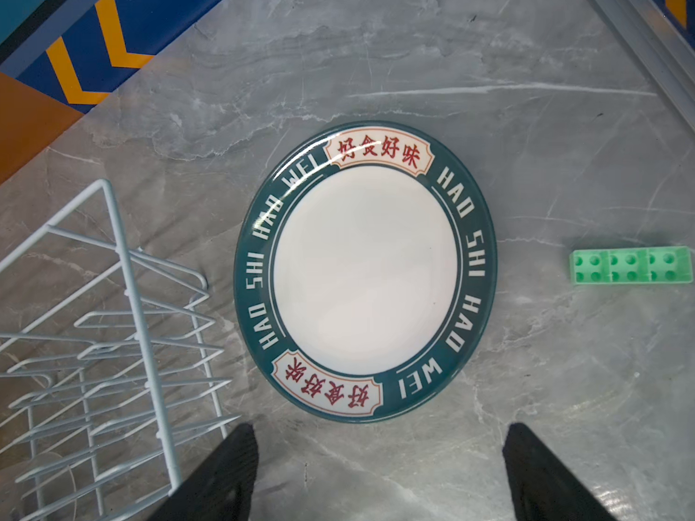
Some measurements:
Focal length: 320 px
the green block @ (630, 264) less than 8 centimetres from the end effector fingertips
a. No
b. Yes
a
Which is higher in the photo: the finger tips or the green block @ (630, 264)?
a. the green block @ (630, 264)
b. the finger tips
a
